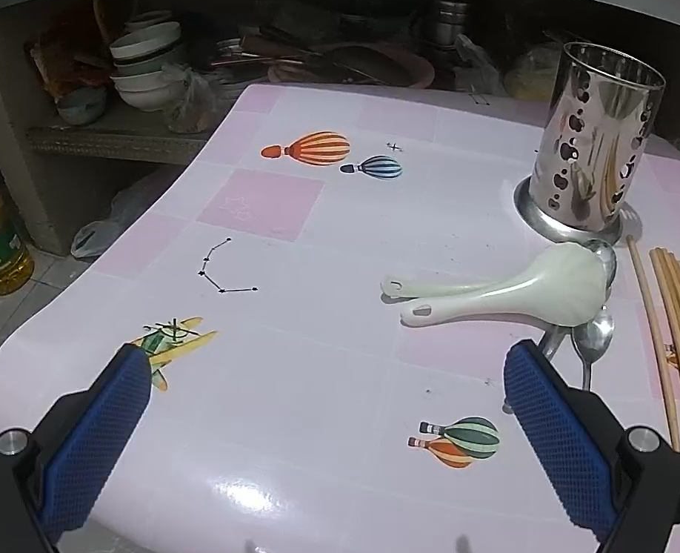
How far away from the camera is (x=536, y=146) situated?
1.665ft

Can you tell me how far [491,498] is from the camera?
23.0cm

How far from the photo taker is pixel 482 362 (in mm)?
305

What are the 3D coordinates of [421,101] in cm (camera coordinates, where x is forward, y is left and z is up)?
(55.8, -10.8, 22.6)

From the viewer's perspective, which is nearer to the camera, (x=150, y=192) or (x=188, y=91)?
(x=188, y=91)

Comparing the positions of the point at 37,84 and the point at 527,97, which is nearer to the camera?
the point at 527,97

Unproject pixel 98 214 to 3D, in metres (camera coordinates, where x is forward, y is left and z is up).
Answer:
(1.123, 0.667, 0.157)

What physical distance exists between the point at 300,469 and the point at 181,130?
0.687 metres

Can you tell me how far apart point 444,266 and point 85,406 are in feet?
1.066

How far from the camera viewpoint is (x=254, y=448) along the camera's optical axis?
25.0cm

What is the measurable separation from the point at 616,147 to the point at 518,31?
61.0cm

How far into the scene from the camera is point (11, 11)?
655 millimetres

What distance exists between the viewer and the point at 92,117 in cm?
79.5

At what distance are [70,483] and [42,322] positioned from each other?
272 mm

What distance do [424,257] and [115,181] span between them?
3.479 feet

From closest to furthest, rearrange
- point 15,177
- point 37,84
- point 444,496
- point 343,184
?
point 444,496 < point 343,184 < point 37,84 < point 15,177

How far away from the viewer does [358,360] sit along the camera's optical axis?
304mm

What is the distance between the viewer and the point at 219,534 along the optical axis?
21.0 cm

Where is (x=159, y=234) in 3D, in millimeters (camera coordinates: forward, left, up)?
(389, 163, 35)

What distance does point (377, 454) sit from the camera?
0.252 m

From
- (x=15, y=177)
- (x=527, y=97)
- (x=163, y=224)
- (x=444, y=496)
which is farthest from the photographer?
(x=15, y=177)

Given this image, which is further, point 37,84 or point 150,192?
point 150,192

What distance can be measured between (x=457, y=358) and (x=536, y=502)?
0.117 metres
